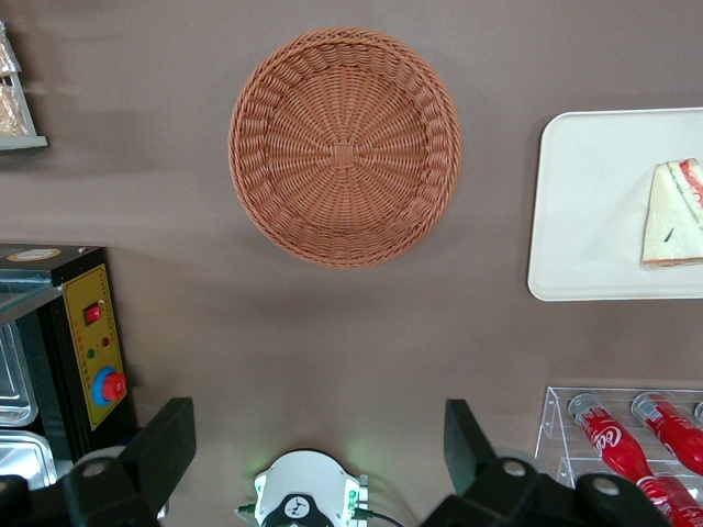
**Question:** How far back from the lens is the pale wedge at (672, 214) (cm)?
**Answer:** ~58.3 centimetres.

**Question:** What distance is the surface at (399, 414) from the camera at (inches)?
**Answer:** ~28.1 inches.

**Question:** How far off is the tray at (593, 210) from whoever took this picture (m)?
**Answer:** ~0.594 metres.

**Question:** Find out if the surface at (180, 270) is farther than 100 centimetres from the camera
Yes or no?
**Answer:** No.

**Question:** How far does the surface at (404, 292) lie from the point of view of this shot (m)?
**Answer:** ~0.645 metres.

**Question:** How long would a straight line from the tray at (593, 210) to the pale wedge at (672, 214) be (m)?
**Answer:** ~0.104 metres.

